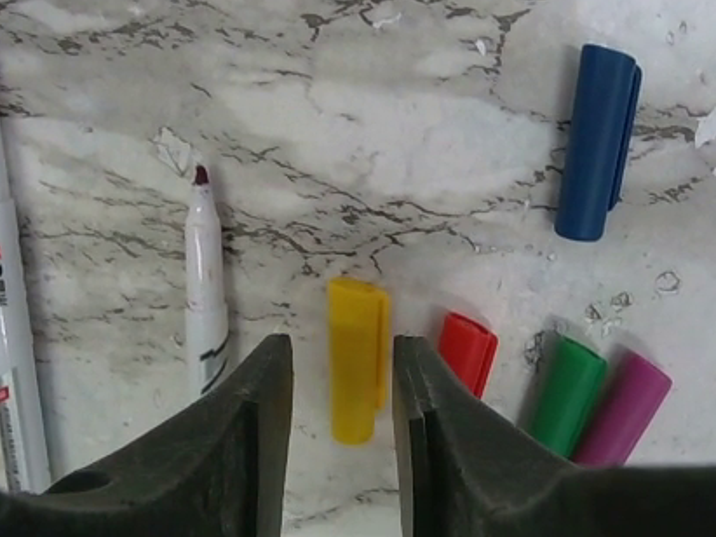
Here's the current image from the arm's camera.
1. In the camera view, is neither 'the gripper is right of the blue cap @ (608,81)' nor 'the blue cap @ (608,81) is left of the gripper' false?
no
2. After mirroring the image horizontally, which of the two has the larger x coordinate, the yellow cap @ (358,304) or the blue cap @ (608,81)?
the yellow cap
